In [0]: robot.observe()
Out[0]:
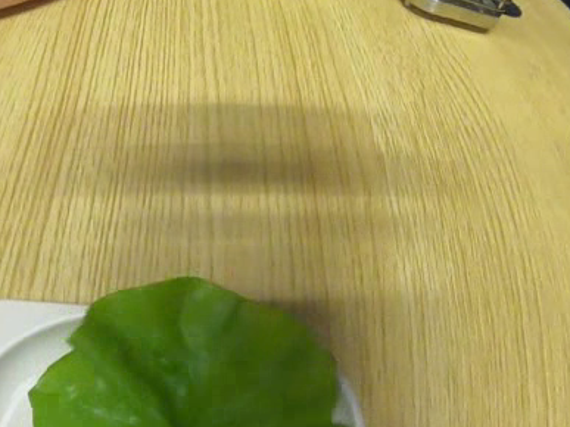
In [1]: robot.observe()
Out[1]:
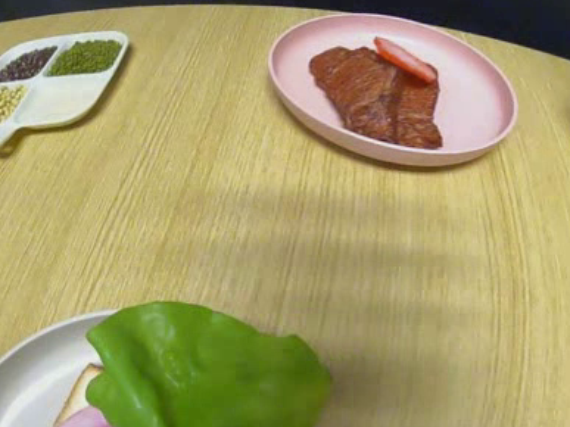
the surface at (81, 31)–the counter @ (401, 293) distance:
0.479 m.
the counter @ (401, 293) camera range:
0.283 m.
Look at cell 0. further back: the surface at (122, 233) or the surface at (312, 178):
The surface at (312, 178).
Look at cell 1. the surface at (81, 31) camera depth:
0.501 m.
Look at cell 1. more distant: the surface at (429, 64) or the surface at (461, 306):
The surface at (429, 64).
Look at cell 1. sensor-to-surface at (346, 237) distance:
0.309 m.
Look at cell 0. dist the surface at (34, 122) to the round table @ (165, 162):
0.070 m.
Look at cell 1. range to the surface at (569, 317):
0.273 m.
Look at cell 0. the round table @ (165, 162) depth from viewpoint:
0.200 m.
